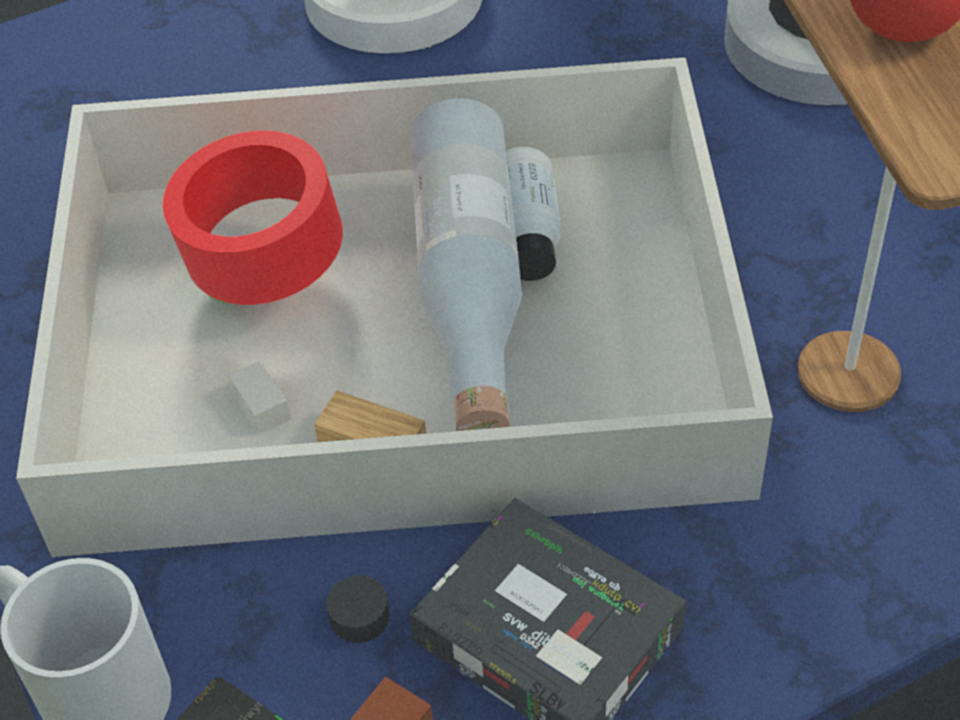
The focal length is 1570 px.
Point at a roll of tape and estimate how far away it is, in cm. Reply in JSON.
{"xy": [240, 183], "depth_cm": 99.1}
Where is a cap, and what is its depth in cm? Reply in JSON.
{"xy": [358, 609], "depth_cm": 83.4}
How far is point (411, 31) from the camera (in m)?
1.14
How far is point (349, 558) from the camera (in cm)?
87.5
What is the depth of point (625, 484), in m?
0.87
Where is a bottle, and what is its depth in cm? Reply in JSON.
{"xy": [534, 211], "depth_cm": 98.3}
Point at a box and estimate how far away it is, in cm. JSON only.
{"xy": [547, 619], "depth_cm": 81.2}
